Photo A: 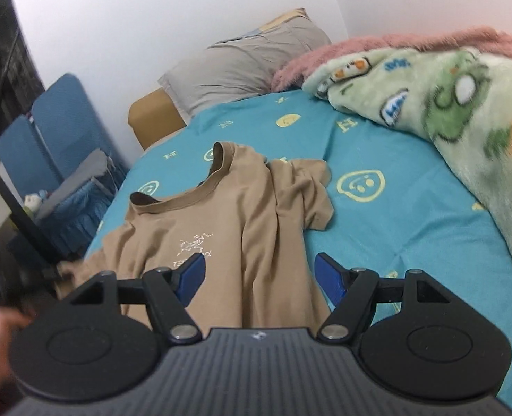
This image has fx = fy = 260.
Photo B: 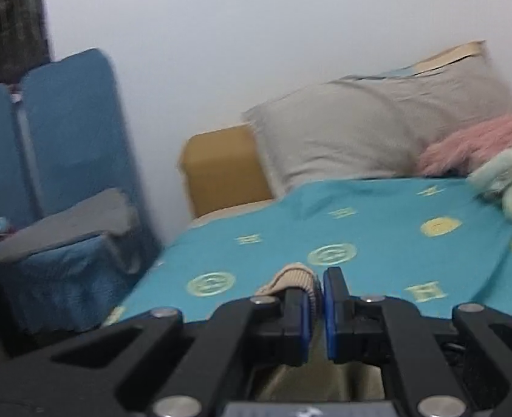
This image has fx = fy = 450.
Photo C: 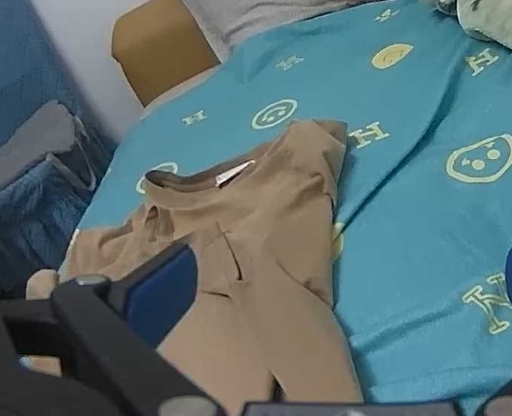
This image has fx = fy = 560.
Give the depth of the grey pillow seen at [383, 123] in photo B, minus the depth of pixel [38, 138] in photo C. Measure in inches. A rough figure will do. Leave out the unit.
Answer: -8
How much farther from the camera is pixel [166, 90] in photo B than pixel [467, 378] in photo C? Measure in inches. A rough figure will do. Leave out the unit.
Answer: 37
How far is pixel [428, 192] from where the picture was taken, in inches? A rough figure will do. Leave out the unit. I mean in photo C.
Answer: 19
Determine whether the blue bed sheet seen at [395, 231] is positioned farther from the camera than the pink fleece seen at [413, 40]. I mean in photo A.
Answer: no
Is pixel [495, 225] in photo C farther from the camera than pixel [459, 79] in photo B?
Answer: no
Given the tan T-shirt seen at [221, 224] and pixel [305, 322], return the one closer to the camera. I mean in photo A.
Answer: pixel [305, 322]
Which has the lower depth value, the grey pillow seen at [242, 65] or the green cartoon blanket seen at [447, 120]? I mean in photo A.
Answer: green cartoon blanket
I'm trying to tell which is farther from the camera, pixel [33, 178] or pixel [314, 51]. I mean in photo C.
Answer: pixel [33, 178]
